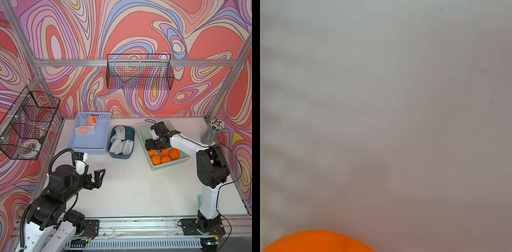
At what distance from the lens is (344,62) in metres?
0.145

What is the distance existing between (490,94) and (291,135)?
0.288 ft

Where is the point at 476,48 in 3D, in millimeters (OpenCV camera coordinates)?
(35, -29, 148)

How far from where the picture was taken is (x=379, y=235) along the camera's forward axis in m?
0.138

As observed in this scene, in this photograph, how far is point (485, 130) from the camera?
0.145 metres

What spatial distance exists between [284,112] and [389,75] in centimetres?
5.1

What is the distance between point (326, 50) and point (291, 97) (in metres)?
0.026

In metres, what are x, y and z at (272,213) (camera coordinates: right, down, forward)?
(-0.054, 0.039, 0.135)

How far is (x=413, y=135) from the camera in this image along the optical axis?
14.4 cm

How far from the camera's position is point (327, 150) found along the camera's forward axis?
141 mm

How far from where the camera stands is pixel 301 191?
0.137m

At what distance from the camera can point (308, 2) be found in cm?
14.7

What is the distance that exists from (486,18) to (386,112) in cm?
5.4

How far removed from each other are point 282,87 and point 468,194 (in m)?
0.095

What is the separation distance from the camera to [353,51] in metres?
0.146

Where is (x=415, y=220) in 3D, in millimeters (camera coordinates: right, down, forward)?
(12, 40, 140)

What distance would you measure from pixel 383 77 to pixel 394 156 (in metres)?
0.034

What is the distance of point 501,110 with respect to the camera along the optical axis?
0.146m
